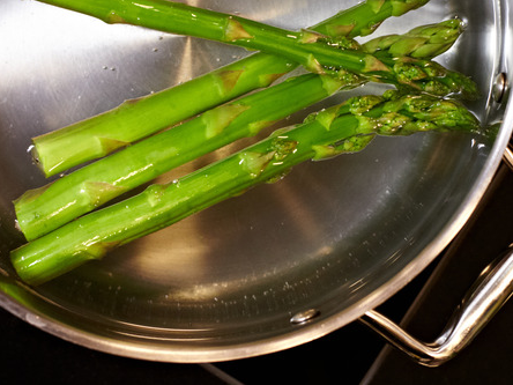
camera to the asparagus spear at (236, 177) distance pls
Answer in centimeters. Just the number.
33.7
Report the depth value at the pan handle at (490, 278). Answer in centimeters. Just the number.
34.7
From the camera, how far is point (288, 139)? Answer in centimeters. Just the number.
33.8
